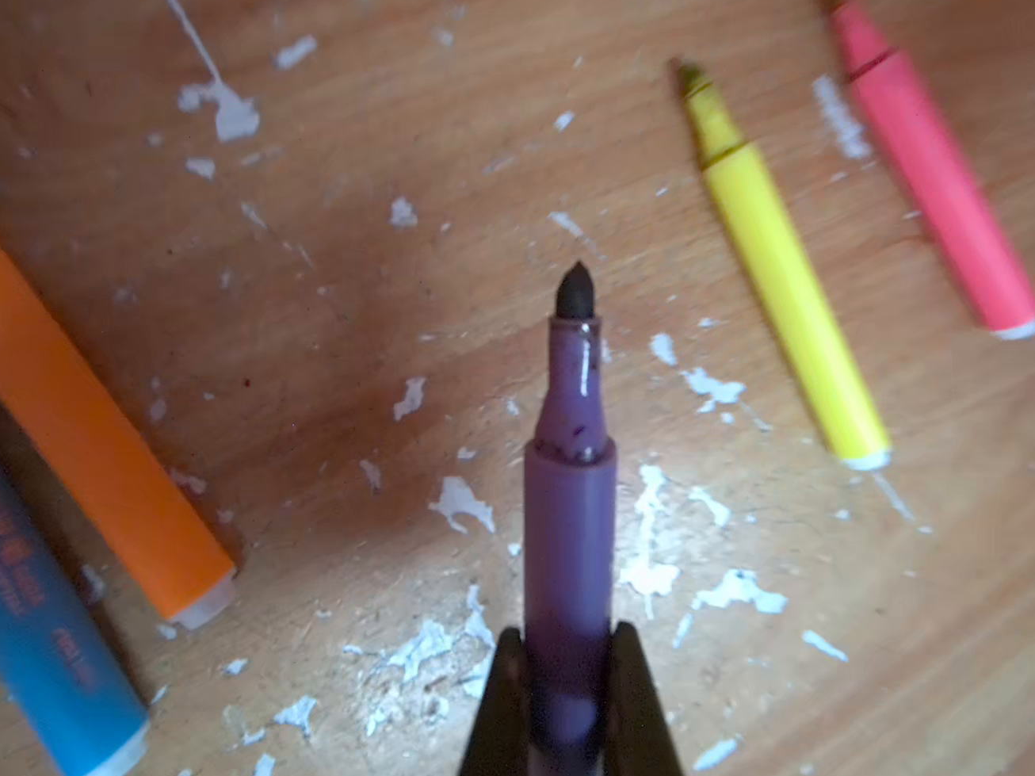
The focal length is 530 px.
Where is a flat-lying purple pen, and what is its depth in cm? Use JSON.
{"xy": [569, 460], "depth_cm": 7.9}
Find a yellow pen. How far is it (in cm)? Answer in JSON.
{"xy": [738, 179], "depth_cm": 14.9}
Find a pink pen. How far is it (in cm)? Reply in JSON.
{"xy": [907, 123], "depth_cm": 16.4}
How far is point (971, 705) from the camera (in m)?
0.189
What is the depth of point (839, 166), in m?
0.171
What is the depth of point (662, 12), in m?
0.155
